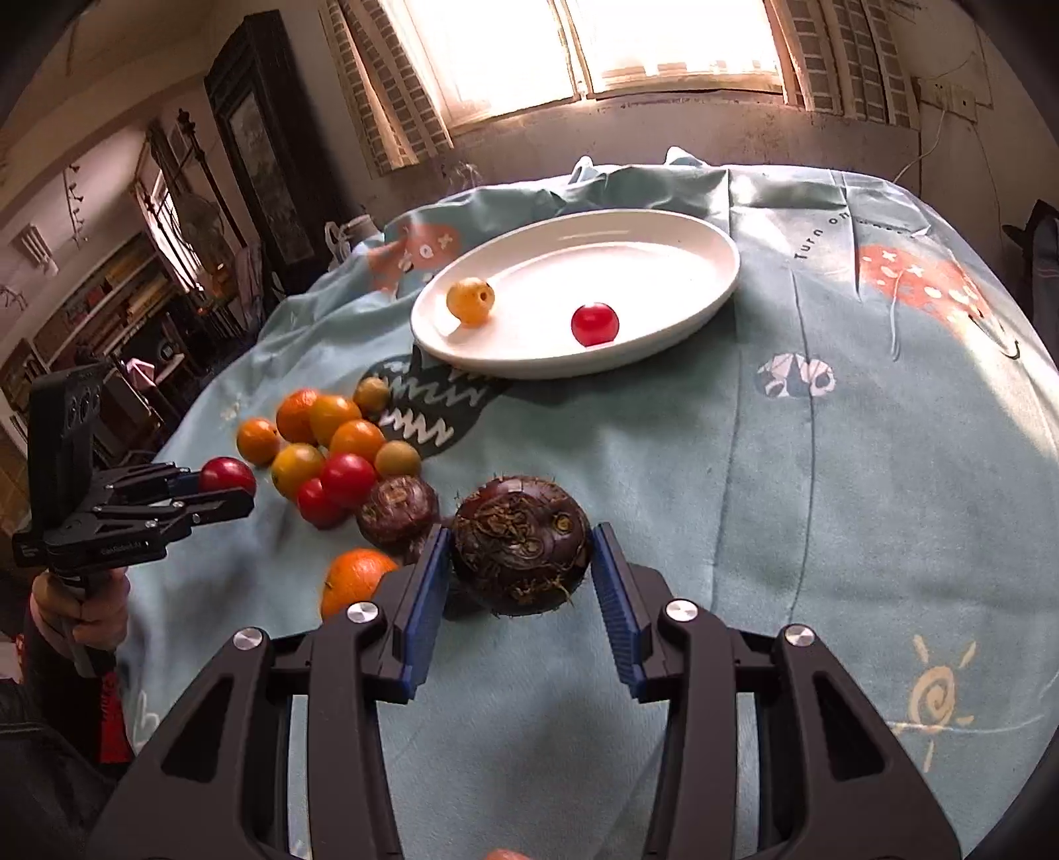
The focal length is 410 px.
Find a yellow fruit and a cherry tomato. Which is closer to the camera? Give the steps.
Yellow fruit: pixel (470, 301), depth ≈ 29.9 cm
Cherry tomato: pixel (594, 325), depth ≈ 23.2 cm
Comparison: 23.2 < 29.9
Closer to the camera: cherry tomato
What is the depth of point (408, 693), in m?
0.060
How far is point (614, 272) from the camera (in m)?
0.318
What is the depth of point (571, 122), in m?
0.902
